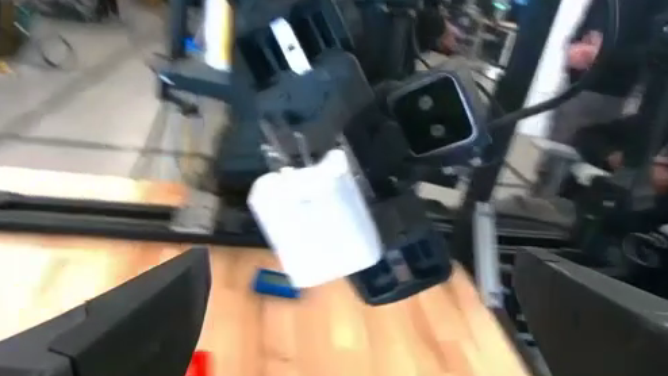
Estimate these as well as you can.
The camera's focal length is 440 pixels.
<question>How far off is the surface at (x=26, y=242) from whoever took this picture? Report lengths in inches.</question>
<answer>Roughly 22.1 inches from the viewpoint.</answer>
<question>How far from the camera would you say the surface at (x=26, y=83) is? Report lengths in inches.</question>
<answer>The depth is 128.9 inches.</answer>
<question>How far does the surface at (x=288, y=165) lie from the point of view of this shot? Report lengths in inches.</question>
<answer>It's 7.1 inches away.</answer>
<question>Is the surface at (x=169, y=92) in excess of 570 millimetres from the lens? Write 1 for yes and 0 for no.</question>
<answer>1</answer>
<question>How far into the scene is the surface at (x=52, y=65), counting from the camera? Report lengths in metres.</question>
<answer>It's 3.694 metres away.</answer>
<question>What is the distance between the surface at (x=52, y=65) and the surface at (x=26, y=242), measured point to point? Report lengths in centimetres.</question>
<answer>Close to 389.8 centimetres.</answer>
